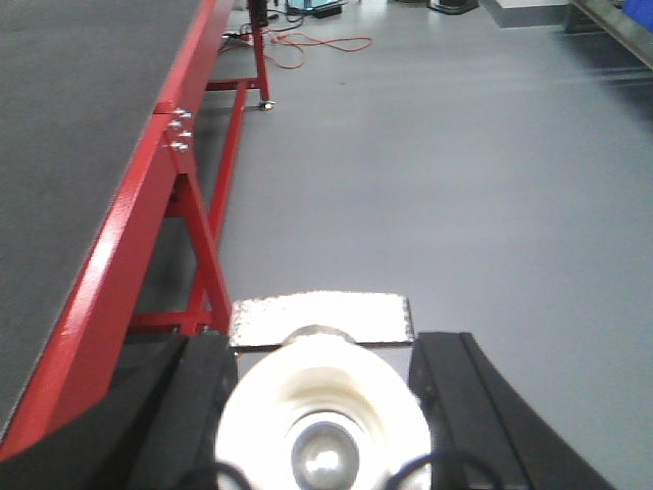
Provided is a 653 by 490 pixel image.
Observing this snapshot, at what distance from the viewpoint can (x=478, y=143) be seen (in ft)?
6.630

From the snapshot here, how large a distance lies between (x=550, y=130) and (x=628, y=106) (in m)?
0.409

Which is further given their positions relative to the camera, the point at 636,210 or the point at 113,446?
the point at 636,210

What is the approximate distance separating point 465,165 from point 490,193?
0.555 ft

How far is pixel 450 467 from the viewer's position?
82mm

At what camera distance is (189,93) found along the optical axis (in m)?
0.985

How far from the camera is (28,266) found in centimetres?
61.1

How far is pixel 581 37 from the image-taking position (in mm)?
2645

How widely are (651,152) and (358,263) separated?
4.162ft

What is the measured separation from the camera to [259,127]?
216.2cm

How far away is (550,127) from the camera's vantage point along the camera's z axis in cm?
208.8

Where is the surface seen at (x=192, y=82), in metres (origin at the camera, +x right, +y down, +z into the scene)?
(-0.244, -0.282, 1.016)

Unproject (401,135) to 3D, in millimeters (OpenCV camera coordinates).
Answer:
(361, -359, 2078)

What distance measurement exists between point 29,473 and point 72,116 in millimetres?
897

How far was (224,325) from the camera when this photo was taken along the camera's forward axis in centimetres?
125.2

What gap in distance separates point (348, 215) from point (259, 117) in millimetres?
733

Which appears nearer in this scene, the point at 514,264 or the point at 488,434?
the point at 488,434

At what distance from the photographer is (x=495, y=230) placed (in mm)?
1678

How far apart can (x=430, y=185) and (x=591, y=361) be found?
783mm

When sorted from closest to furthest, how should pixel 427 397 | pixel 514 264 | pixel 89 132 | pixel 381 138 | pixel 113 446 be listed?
pixel 113 446 → pixel 427 397 → pixel 89 132 → pixel 514 264 → pixel 381 138

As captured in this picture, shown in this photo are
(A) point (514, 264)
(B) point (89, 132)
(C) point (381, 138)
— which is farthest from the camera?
(C) point (381, 138)

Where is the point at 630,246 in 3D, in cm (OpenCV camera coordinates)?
(100.4, 7.6, 161.4)
